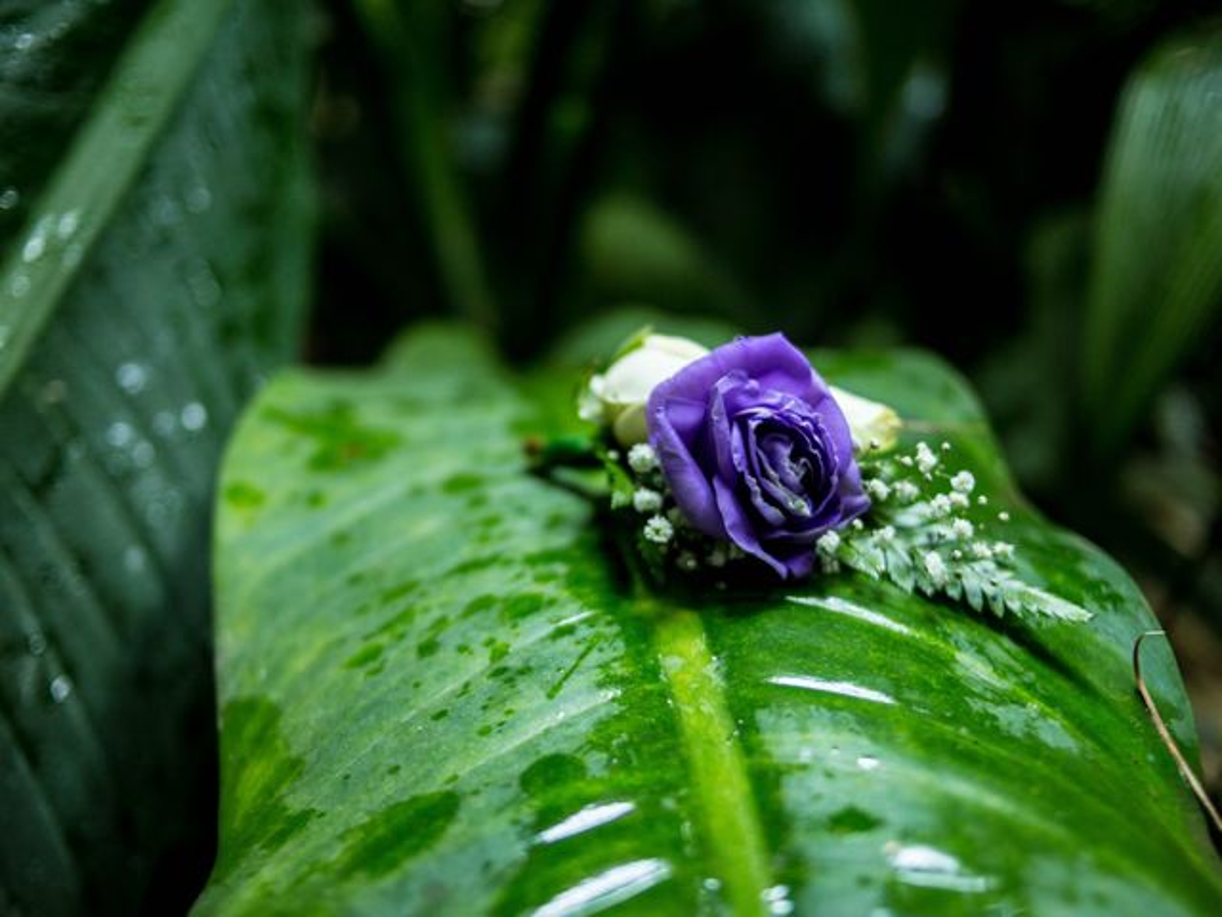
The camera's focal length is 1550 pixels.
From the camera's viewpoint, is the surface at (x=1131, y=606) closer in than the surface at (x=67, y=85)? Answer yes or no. yes
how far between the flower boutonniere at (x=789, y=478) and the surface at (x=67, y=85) around 9.3 in
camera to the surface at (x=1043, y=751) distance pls around 10.6 in
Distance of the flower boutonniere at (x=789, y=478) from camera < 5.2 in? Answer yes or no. no
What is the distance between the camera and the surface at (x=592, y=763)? around 10.4 in
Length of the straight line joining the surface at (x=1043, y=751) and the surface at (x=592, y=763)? around 3.1 in
